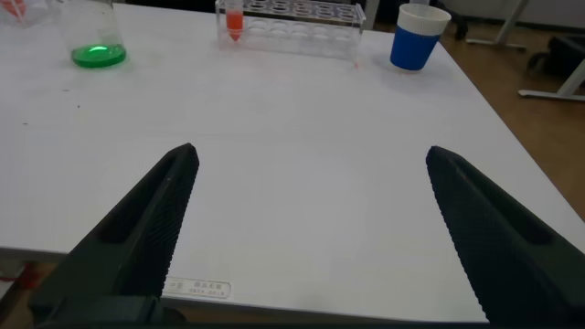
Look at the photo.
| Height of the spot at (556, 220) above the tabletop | 0 centimeters |
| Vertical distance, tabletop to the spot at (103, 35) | 4 centimeters |
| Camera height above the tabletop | 22 centimeters |
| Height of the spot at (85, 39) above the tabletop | 4 centimeters |
